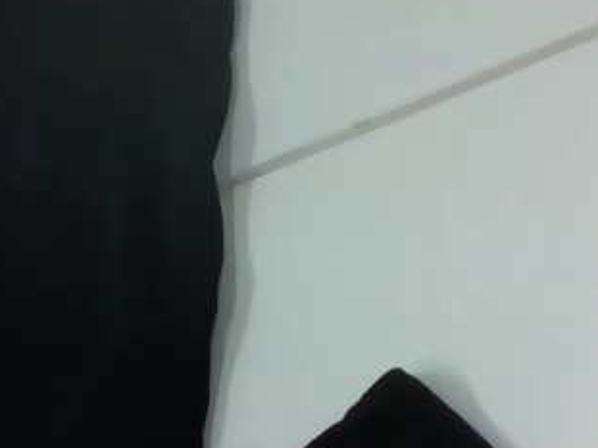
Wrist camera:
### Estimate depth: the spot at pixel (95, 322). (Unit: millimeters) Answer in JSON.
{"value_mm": 368}

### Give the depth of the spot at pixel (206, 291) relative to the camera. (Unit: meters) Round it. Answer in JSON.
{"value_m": 0.35}

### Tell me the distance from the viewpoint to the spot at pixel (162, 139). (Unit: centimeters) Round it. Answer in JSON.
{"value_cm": 41}

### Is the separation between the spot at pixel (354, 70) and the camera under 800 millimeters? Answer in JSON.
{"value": true}

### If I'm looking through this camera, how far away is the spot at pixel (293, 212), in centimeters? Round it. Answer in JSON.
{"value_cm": 36}

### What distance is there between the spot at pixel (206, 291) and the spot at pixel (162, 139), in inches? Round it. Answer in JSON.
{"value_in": 3}

